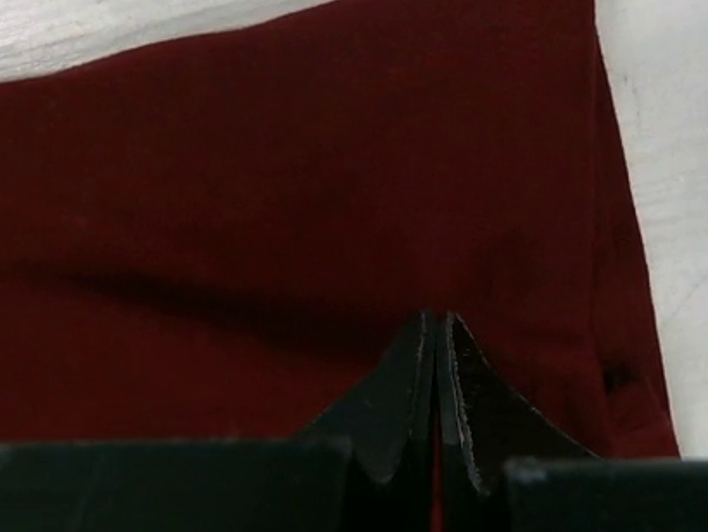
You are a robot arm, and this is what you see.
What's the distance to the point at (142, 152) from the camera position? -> It's 16.3 cm away.
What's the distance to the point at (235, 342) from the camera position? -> It's 17.8 cm away.
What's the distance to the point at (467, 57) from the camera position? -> It's 15.2 cm away.
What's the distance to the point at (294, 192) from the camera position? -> It's 16.4 cm away.
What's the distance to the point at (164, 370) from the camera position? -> It's 18.1 cm away.
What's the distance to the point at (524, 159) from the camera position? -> It's 15.8 cm away.
